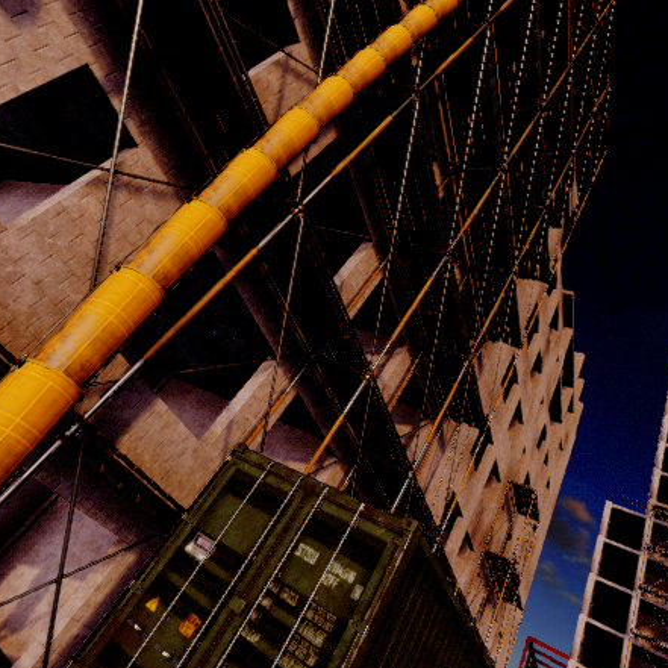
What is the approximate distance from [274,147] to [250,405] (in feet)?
19.1

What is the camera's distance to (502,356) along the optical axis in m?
23.0

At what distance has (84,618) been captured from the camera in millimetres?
8086

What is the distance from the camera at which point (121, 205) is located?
6.94 m

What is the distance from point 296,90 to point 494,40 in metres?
10.5

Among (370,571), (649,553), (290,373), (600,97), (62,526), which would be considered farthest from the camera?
(649,553)

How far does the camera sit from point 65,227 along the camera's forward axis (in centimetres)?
646

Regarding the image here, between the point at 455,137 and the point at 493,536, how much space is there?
22361 millimetres

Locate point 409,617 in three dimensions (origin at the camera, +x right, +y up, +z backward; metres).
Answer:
(0.75, -2.67, -4.82)

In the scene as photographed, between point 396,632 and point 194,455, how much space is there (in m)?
5.42

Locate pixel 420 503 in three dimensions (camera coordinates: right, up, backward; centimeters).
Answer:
(241, -452, -1341)

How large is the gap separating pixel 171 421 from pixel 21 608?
9.03 m

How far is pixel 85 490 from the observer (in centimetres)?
758

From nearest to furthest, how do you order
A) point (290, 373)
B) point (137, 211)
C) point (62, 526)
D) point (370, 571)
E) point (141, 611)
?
point (370, 571)
point (141, 611)
point (137, 211)
point (290, 373)
point (62, 526)

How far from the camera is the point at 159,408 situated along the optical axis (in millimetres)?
8249

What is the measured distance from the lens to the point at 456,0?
820 cm

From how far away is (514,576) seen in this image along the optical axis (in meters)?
26.2

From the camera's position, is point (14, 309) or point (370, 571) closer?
point (370, 571)

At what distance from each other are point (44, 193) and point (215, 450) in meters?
6.87

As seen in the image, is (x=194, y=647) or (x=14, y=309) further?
(x=14, y=309)

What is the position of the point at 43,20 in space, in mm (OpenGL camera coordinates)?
(-3379, 3691, -5676)

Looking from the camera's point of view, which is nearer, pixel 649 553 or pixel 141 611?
pixel 141 611

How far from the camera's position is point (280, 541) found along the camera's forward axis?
4980mm
